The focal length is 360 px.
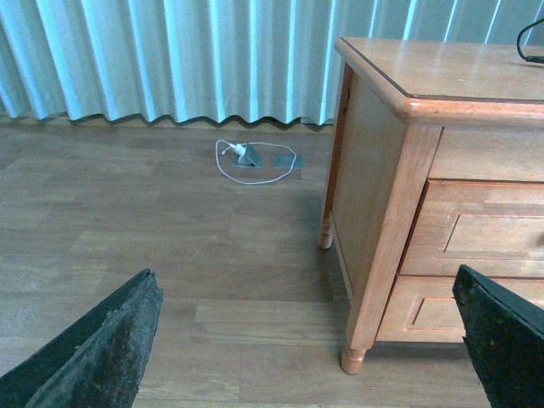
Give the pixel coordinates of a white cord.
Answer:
(251, 157)

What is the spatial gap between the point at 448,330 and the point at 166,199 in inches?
32.97

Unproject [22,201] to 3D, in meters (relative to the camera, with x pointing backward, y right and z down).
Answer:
(-1.048, -0.744, -0.008)

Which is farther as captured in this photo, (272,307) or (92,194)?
(92,194)

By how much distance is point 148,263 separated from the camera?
87.0 cm

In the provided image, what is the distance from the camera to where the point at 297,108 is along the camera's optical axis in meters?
1.57

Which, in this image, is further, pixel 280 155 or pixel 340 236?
pixel 280 155

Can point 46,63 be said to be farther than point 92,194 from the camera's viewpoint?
Yes

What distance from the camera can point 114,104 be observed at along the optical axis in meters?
1.52

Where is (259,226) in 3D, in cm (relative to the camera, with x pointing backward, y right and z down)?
(-101.1, -3.6, 6.4)

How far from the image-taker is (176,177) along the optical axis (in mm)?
1215

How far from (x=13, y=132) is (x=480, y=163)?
66.25 inches

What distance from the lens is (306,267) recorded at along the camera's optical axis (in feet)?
2.89

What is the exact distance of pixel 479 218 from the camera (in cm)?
43.6

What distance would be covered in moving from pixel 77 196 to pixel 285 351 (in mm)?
804

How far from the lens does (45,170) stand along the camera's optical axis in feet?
3.94

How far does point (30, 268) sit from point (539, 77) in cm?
103.9

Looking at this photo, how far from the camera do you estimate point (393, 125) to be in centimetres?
40.7
